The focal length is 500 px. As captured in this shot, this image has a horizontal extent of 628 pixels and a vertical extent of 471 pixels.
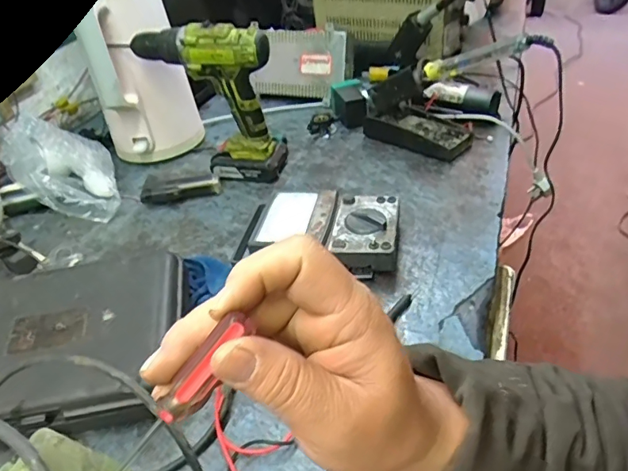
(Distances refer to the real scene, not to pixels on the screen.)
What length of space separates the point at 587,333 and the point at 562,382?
1.309m

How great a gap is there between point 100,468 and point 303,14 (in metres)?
1.101

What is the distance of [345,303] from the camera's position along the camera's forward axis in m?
0.211

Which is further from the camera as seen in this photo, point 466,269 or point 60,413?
point 466,269

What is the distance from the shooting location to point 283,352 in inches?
7.96

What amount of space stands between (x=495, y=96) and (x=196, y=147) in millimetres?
500

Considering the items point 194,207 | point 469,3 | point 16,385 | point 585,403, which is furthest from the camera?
point 469,3

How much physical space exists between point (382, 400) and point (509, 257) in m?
1.556

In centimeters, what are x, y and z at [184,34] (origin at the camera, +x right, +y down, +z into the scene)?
(-16.7, -25.9, 63.8)

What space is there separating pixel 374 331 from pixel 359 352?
0.011 metres

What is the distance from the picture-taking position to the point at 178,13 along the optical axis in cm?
129.1

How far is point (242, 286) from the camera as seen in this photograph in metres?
0.204

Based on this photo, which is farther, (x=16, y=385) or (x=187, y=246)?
(x=187, y=246)

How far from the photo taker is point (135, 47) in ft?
2.231

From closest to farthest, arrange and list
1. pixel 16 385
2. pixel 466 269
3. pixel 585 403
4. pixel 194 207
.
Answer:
pixel 585 403 < pixel 16 385 < pixel 466 269 < pixel 194 207

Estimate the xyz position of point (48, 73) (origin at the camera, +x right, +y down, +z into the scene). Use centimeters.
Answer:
(-49.5, -30.3, 92.5)

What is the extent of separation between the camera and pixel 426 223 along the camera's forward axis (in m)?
0.624

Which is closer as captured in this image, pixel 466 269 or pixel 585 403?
pixel 585 403

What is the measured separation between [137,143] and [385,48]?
19.81 inches

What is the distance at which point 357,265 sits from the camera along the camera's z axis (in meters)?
0.559

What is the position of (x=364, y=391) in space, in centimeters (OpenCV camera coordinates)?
(2.2, 6.7, 21.3)

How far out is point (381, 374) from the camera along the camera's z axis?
213 millimetres

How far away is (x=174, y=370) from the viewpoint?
0.208 meters
